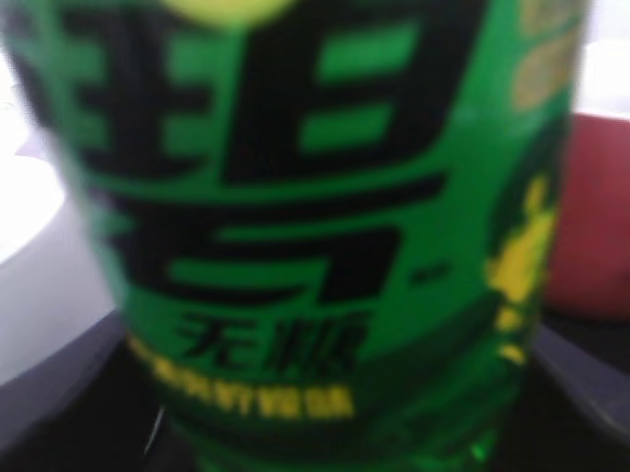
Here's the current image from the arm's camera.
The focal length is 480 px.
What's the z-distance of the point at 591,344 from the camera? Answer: 20 centimeters.
